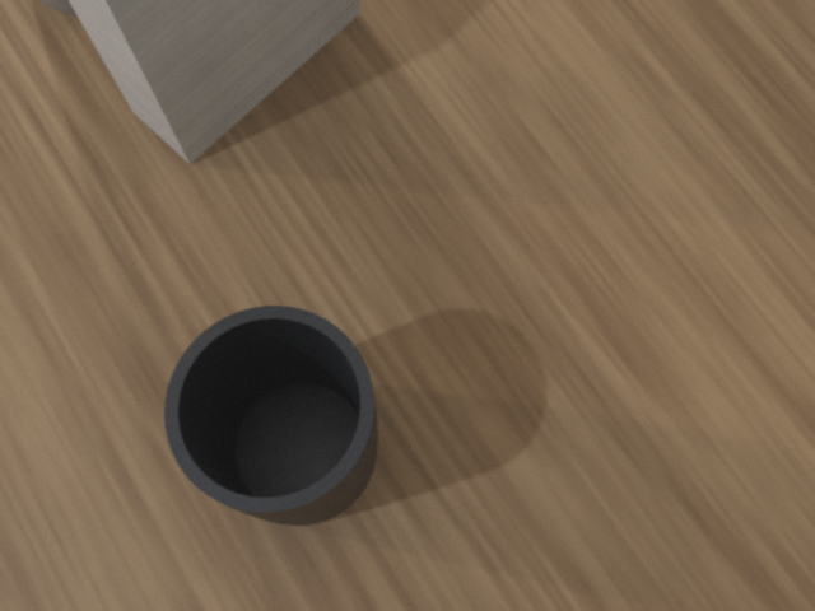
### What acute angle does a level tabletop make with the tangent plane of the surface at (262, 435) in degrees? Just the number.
0

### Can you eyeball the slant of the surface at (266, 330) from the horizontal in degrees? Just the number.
90

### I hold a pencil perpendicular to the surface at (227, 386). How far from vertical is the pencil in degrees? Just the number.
88

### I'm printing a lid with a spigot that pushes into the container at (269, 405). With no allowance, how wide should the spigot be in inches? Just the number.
2

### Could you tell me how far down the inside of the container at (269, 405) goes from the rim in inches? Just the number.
3

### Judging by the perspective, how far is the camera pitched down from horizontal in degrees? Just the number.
72

